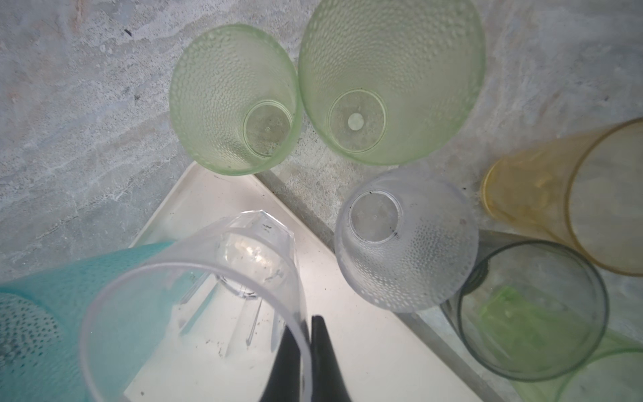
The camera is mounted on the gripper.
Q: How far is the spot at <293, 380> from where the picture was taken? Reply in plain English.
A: The distance from the camera to the spot at <293, 380> is 6.3 cm.
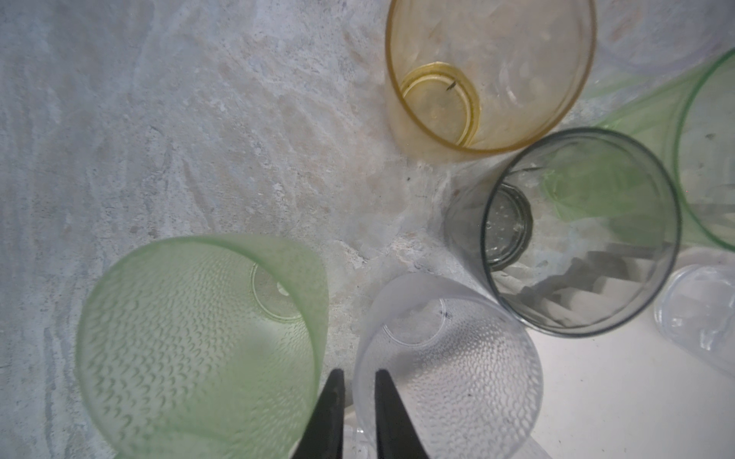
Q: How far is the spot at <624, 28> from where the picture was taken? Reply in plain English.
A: The distance from the camera to the spot at <624, 28> is 16.3 cm.
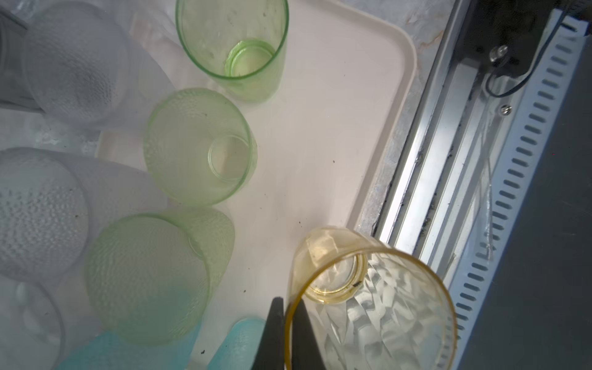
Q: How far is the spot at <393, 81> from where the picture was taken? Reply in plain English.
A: The distance from the camera to the spot at <393, 81> is 21.0 cm.
